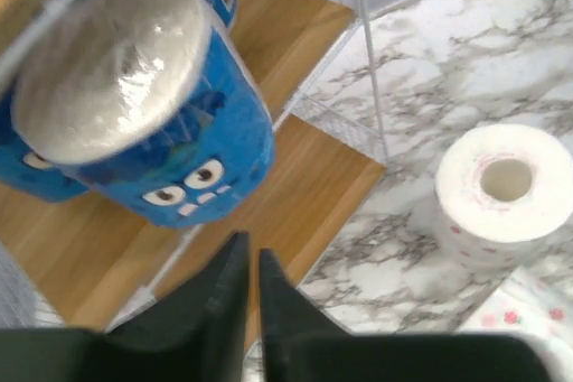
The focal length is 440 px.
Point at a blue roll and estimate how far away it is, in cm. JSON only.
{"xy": [139, 100], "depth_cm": 18.3}
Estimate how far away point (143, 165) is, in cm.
20.4
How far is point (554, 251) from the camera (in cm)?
43.9
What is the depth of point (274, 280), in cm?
10.8
